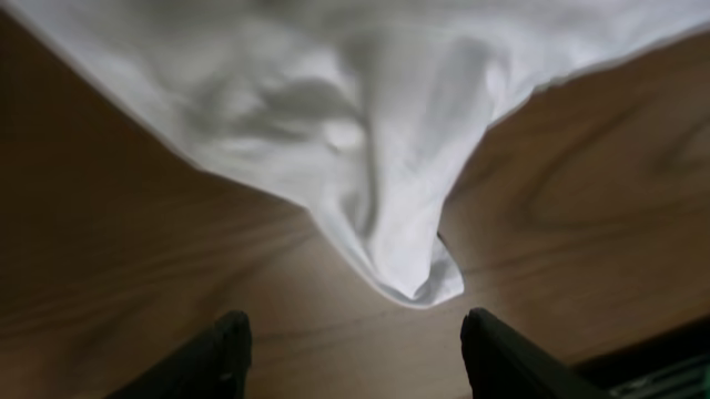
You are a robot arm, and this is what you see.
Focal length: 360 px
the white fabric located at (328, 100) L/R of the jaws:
Left
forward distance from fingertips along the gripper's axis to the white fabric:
103 millimeters
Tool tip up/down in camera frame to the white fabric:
Up
